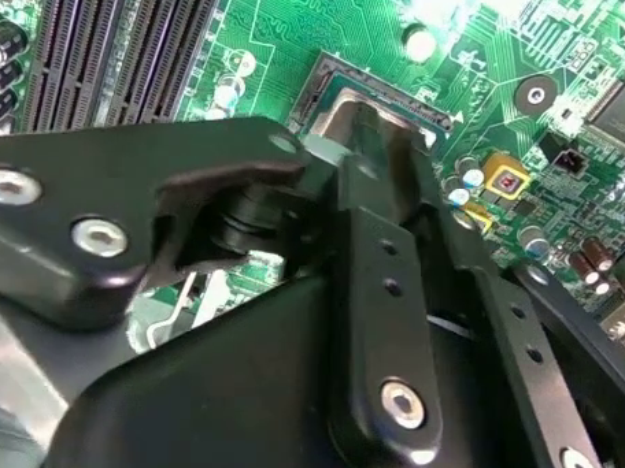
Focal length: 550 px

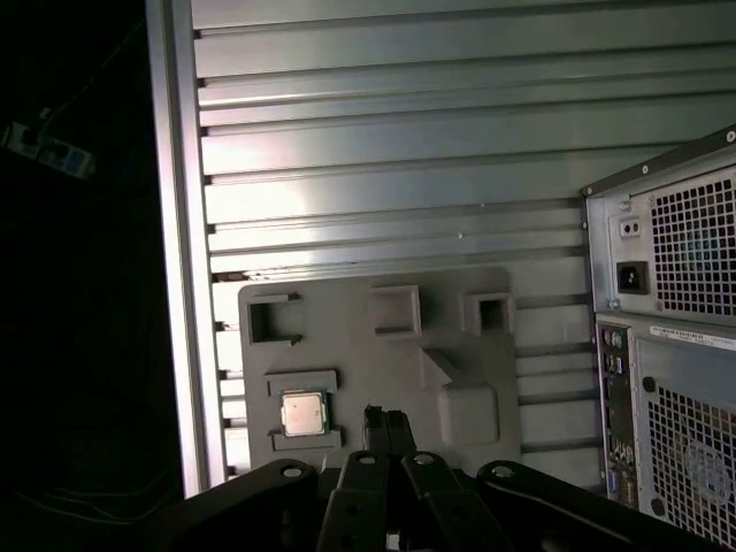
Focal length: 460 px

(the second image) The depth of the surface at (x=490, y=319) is thirty-five centimetres.
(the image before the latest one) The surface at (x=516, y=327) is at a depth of nine centimetres.
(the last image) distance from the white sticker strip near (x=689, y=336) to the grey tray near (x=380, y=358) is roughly twenty-one centimetres
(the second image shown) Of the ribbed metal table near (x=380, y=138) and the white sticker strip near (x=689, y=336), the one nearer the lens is the white sticker strip.
